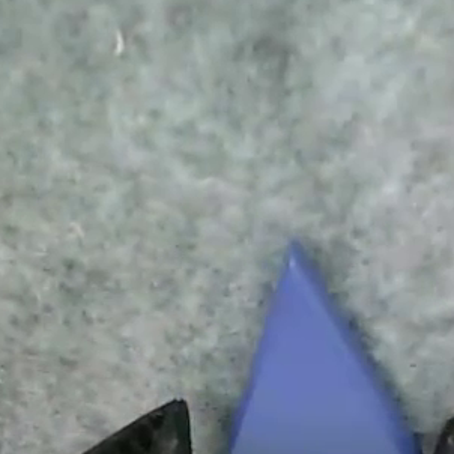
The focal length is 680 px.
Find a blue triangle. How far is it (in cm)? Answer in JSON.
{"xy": [323, 444], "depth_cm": 11.1}
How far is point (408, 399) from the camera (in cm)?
11.5
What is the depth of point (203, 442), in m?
0.128
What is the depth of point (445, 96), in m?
0.091
